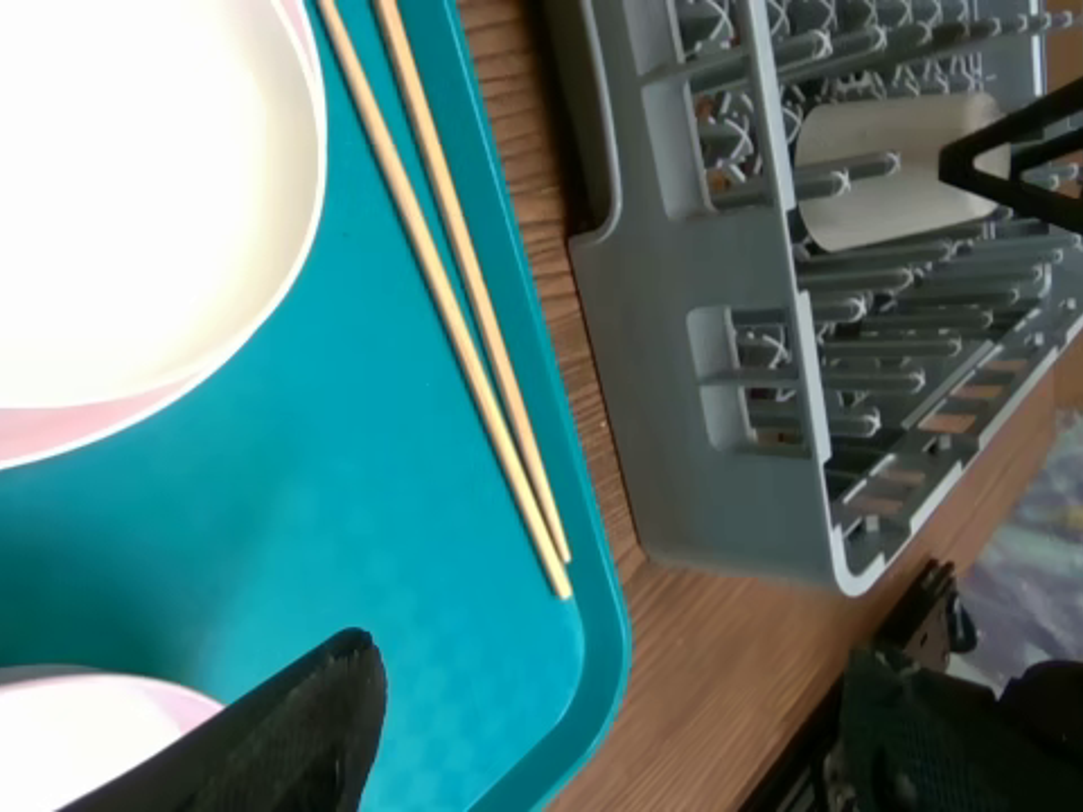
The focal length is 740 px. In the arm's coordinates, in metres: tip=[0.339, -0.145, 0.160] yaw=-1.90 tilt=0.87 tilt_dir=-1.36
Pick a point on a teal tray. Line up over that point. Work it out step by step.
Teal tray: at (289, 515)
Where the gripper would land: (204, 499)
Error right in the picture ≈ 0.025 m
Error up in the picture ≈ -0.007 m
Picture right, in the arm's axes = (cos(yaw), sin(yaw)) = (cos(-1.90), sin(-1.90)) = (-0.323, -0.946)
Picture up, in the arm's axes = (-sin(yaw), cos(yaw)) = (0.946, -0.323)
Move = error right × picture right + error up × picture up = 0.025 × (-0.323, -0.946) + (-0.007) × (0.946, -0.323) = (-0.015, -0.021) m
New position = tip + move = (0.339, -0.145) + (-0.015, -0.021) = (0.324, -0.166) m
Length of the move = √((-0.015)² + (-0.021)²) = 0.026 m
Already lined up (within 0.02 m)? 0.026 ≥ 0.02, so no
